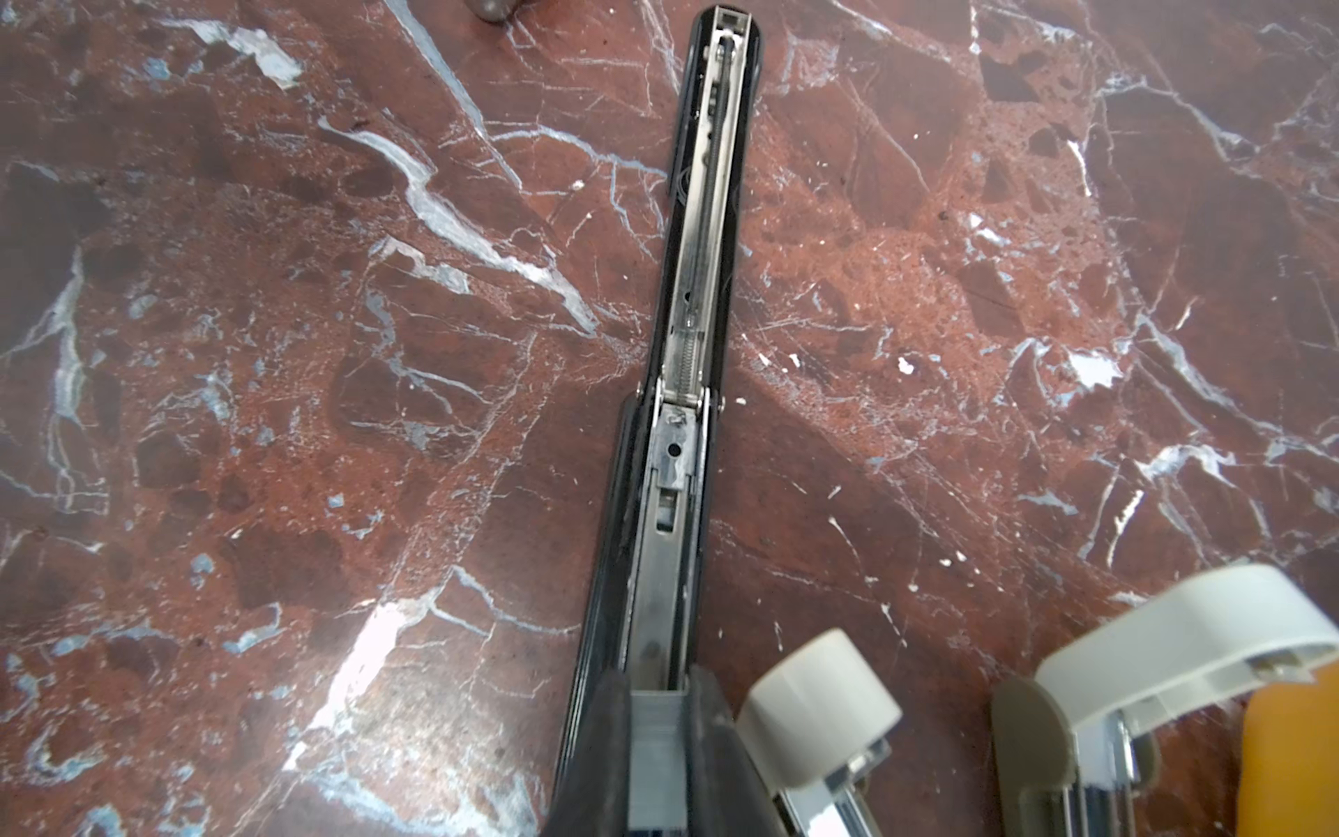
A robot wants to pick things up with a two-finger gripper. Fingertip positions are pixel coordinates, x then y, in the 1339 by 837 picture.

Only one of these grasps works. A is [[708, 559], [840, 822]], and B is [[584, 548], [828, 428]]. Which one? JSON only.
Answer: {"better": "A", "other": "misses"}

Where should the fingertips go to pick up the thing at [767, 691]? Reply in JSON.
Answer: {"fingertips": [[713, 811], [825, 577]]}

